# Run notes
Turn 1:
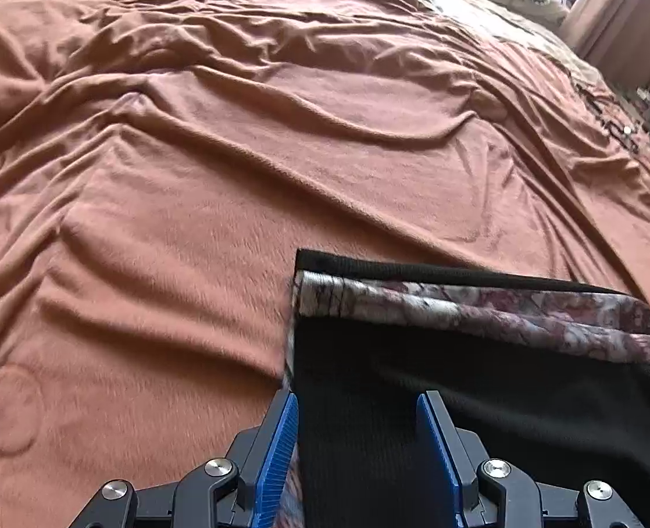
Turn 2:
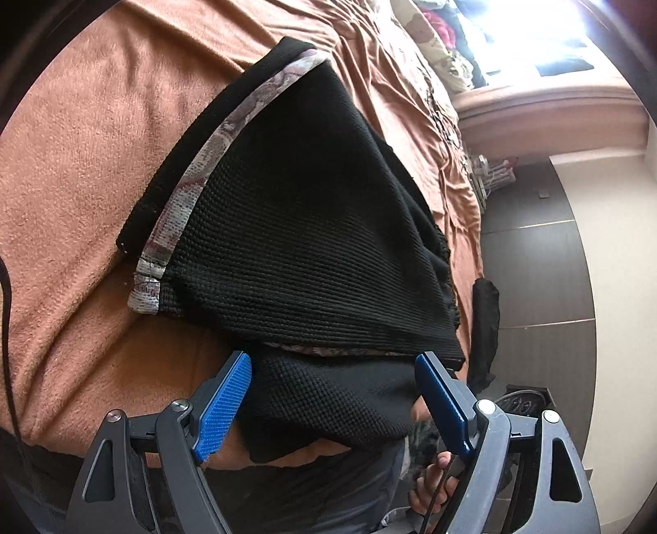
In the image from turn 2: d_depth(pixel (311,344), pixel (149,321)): 0.034 m
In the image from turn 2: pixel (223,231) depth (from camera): 0.109 m
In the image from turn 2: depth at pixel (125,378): 0.083 m
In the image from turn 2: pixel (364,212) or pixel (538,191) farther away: pixel (538,191)
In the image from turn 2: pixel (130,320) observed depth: 0.090 m
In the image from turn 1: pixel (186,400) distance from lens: 0.152 m
